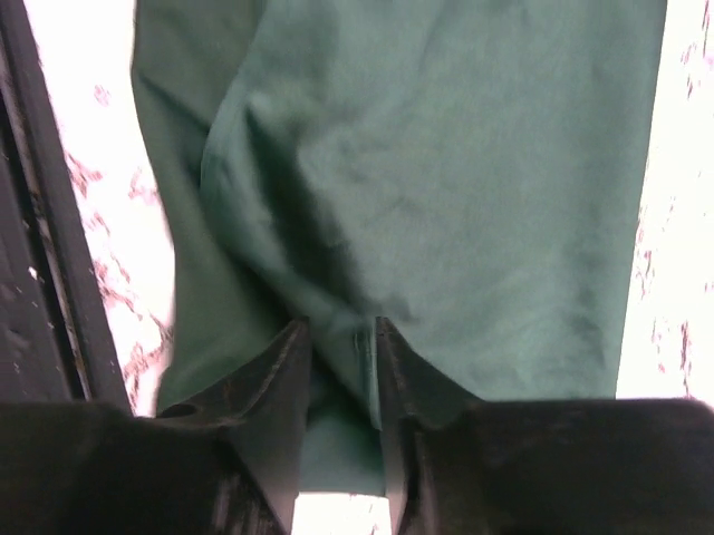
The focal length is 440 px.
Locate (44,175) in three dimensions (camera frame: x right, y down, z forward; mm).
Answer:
(-130, -39, 178)

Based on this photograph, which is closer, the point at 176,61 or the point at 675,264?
the point at 176,61

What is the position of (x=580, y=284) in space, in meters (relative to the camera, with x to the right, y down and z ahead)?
(0.115, 0.008, 0.227)

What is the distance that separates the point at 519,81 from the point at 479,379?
0.493ft

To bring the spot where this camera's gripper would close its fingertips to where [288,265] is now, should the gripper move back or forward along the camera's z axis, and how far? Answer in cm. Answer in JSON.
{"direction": "forward", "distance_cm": 4.8}

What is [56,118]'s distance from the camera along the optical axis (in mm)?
172

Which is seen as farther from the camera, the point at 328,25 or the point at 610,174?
the point at 610,174

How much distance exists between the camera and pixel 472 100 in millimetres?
189

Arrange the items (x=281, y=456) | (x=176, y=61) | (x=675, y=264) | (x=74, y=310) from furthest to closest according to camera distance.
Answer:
(x=675, y=264), (x=74, y=310), (x=176, y=61), (x=281, y=456)

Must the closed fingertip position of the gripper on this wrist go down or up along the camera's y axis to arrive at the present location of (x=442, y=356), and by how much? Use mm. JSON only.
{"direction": "down", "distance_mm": 26}

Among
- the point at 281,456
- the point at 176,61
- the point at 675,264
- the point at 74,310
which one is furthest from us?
the point at 675,264

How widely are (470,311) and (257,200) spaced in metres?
0.119

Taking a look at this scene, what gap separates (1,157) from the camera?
0.570 feet

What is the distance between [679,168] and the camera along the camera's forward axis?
0.213m

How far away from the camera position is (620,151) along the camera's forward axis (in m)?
0.205

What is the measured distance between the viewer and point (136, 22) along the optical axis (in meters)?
0.164

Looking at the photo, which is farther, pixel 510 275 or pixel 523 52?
pixel 510 275

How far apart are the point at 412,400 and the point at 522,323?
170mm

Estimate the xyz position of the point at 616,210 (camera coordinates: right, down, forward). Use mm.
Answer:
(127, -30, 215)

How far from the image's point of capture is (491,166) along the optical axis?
0.200 m

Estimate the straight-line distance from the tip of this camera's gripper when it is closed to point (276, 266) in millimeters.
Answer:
60

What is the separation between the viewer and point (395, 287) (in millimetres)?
213

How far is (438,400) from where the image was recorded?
0.079 meters

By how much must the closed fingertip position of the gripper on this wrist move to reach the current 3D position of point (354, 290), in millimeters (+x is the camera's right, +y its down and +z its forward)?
(3, -10, 55)

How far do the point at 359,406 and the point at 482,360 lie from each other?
7.0 cm

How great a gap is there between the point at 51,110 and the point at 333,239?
0.123 m

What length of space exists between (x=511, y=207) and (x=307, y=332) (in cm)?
12.5
